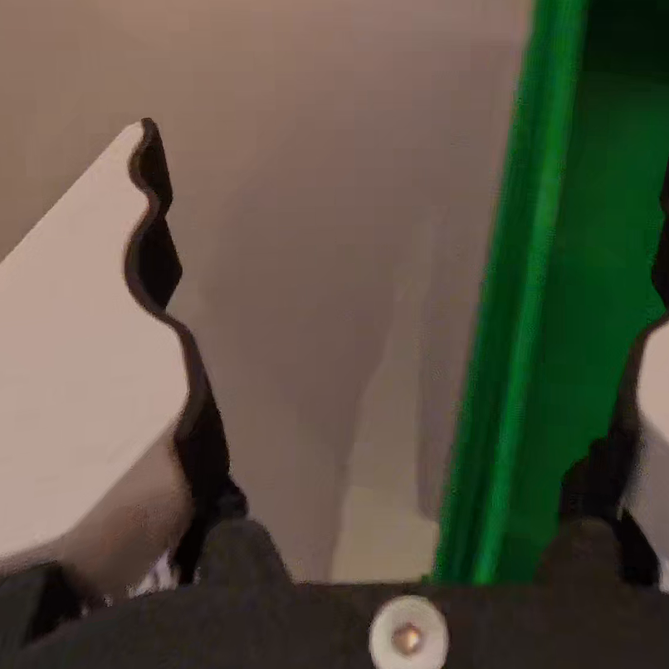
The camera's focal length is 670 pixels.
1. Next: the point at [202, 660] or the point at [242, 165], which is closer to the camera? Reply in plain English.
The nearer one is the point at [202, 660].
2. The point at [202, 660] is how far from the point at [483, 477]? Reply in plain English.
I get 18.9 centimetres.
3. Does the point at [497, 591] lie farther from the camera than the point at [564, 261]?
no
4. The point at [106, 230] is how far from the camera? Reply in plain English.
The point at [106, 230] sits about 10.0 centimetres away.
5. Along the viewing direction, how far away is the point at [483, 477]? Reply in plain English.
23.4 centimetres from the camera.
